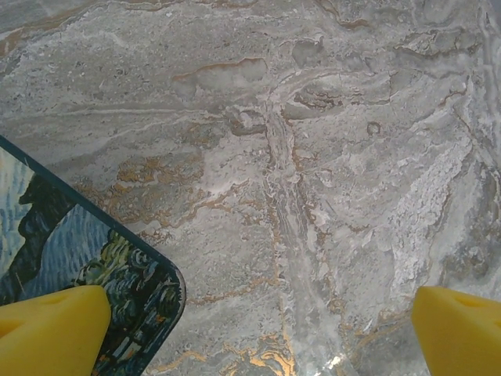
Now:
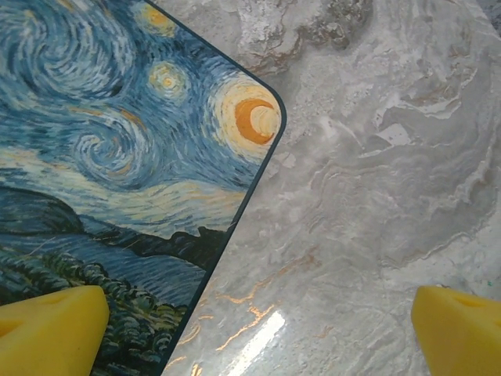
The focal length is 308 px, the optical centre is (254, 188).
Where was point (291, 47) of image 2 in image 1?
[436, 282]
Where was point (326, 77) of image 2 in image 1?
hidden
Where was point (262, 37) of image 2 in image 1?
[412, 275]
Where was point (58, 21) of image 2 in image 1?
out of view
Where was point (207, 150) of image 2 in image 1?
out of view
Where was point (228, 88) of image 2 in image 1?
out of view
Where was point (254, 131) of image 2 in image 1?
out of view
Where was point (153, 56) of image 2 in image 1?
out of view
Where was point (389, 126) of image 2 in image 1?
out of view
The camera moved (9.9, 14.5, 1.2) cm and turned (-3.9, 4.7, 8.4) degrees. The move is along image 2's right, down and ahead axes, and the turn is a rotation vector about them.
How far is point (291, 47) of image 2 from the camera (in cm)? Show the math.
Match in image 1: (436, 282)
Lens distortion: small
With the camera's turn undone = (436, 282) rotated by (3.9, -4.7, -8.4) degrees = (411, 232)
Disparity in y = 232 - 47 = 185 px
Pixels from centre = 232 - 188 = 44 px
Depth = (focal length · move down - pixels from centre · move ahead) / disparity = (308 · 14.5 - 44 · 1.2) / 185 = (4466 - 52.8) / 185 = 4413.2 / 185 = 23.9 cm
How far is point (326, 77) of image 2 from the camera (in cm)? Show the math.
Match in image 1: hidden, so can't triangulate
Depth ≈ 24.4 cm
